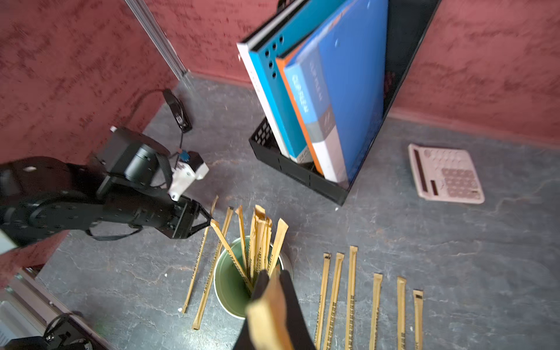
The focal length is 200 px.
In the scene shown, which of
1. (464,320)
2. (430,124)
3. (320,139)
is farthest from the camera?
(430,124)

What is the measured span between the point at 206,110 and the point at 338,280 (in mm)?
590

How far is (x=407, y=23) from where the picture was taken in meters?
0.341

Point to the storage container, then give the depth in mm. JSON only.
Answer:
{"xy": [231, 290], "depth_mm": 319}

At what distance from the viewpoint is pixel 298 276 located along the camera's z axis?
0.416m

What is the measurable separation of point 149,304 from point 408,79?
75.9cm

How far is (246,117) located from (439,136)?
0.524m

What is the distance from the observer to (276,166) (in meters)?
0.502

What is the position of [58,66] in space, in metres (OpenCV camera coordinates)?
(-0.536, -0.242, 0.483)

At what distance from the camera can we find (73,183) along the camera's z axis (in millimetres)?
229

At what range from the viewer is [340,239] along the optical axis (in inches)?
17.08

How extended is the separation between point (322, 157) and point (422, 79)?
12.64 inches

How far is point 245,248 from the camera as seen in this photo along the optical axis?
0.302 meters

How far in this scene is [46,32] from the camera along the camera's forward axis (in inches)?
17.77

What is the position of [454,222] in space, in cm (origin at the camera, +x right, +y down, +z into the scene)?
(37.5, 10.0, 41.2)

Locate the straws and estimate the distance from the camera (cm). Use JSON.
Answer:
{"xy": [260, 239], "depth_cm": 28.3}

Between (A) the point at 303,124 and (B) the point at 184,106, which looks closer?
(A) the point at 303,124

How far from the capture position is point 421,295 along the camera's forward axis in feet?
1.214

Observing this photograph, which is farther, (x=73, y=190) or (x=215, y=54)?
(x=215, y=54)
